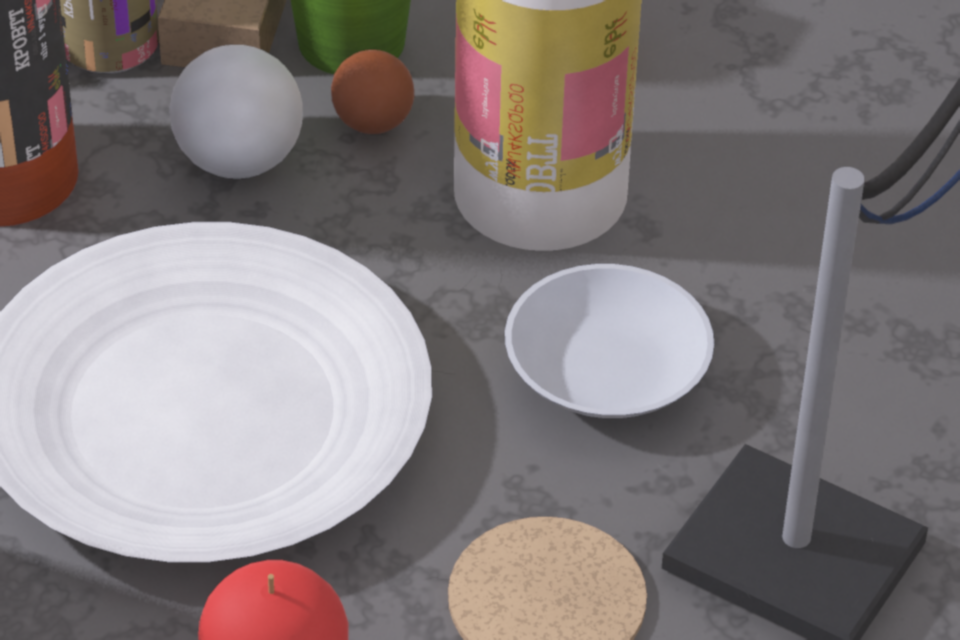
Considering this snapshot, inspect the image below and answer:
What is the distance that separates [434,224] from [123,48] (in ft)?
0.646

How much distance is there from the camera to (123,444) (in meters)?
1.389

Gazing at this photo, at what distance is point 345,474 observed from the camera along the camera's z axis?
1.367 metres

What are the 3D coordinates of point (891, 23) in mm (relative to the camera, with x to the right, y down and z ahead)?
(221, -159, 1613)

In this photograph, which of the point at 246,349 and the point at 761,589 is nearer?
the point at 761,589

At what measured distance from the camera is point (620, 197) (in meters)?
1.495

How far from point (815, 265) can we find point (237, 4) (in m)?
0.333

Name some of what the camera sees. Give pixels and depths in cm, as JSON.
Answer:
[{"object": "bowl", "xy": [609, 340], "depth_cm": 144.0}]

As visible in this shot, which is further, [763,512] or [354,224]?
[354,224]

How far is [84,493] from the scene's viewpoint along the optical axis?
1.360m

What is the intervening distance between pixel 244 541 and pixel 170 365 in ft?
0.418

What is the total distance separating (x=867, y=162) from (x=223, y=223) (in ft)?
1.093

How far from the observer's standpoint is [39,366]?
1.412 meters

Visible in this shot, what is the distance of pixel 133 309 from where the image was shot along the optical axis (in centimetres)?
144.4

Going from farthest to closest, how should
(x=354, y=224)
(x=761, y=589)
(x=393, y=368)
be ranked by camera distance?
(x=354, y=224) > (x=393, y=368) > (x=761, y=589)

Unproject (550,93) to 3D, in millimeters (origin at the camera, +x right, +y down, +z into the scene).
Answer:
(33, -107, 1413)

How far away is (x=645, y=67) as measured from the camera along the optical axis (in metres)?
1.585

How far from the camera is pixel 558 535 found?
1.355 meters
